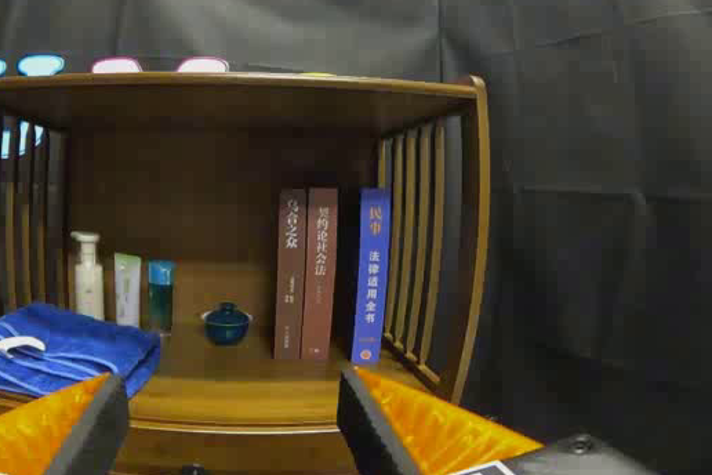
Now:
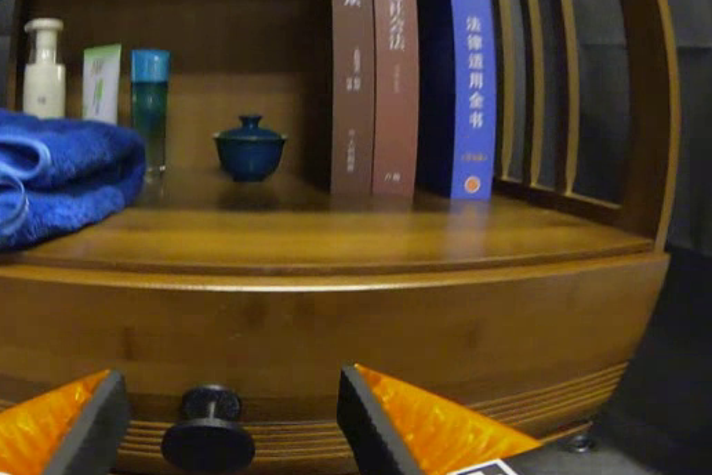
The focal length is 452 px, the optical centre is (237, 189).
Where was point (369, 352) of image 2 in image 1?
[263, 460]
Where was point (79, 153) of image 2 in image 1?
[130, 365]
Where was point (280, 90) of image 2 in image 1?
[249, 274]
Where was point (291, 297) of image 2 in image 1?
[228, 439]
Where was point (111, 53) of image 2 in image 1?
[133, 261]
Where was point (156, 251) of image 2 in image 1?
[171, 415]
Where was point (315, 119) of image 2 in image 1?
[269, 303]
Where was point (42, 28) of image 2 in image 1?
[85, 241]
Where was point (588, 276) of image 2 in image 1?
hidden
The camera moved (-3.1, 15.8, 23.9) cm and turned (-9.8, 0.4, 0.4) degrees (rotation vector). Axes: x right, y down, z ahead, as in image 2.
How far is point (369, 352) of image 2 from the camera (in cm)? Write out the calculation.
In image 1: (263, 460)
Lens distortion: too large to triangulate
Depth ≈ 17.8 cm
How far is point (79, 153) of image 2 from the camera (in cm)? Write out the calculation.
In image 1: (130, 365)
Lens distortion: too large to triangulate
Depth ≈ 22.6 cm
